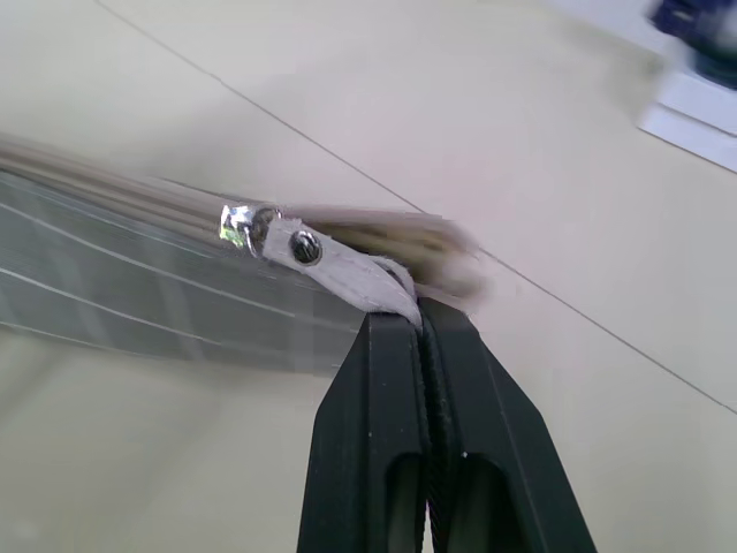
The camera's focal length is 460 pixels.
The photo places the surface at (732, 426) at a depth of 23 centimeters.
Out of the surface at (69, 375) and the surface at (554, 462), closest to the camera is the surface at (554, 462).
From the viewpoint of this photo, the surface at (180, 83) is 33 centimeters away.
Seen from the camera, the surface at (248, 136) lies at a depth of 31 centimeters.
